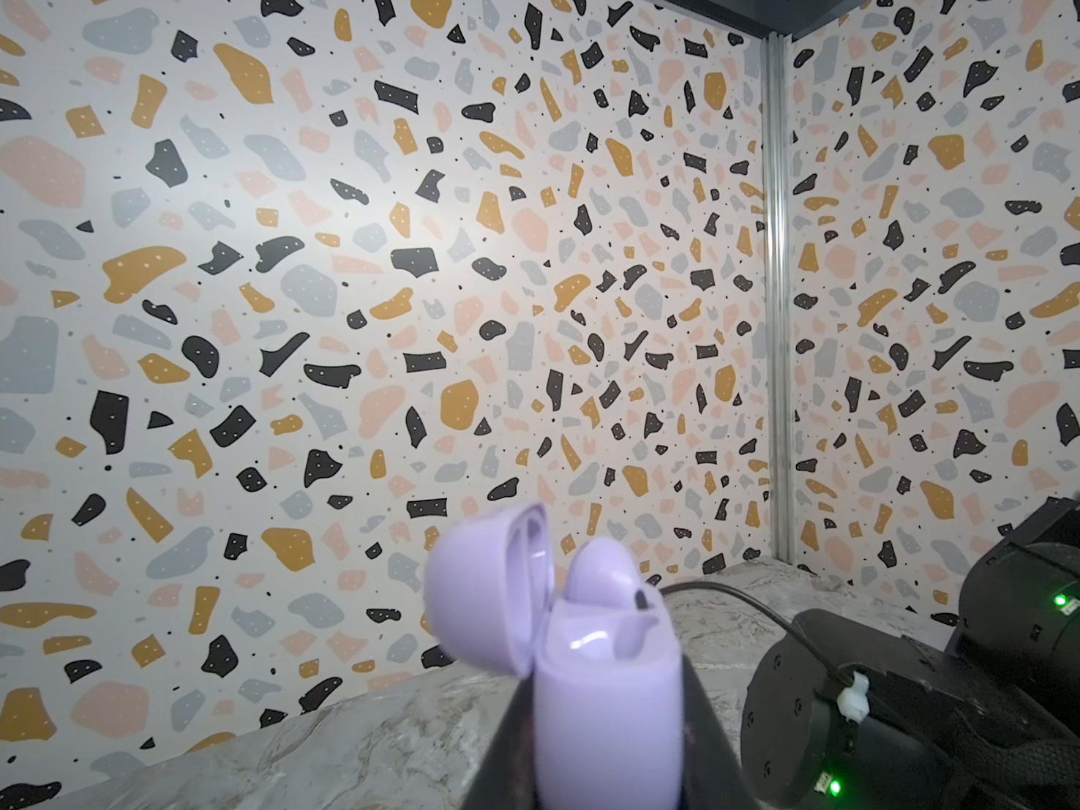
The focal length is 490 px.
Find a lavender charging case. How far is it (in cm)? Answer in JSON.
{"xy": [593, 639], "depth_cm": 7.8}
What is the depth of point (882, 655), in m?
0.190
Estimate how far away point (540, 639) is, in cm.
7.9
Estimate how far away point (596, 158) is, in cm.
76.8
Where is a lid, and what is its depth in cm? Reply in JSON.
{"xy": [490, 576], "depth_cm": 7.5}
